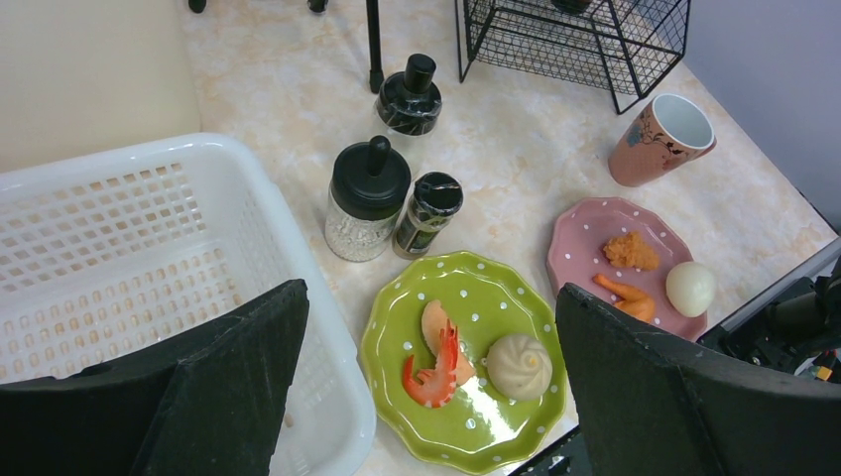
[request] Which sideways error, right or left from the camera's view, does the mug have when the gripper is the reference?
[reply] right
[request] Counting everything to the gripper's right as seen by the camera, is the mug one of the things counted?
[reply] yes
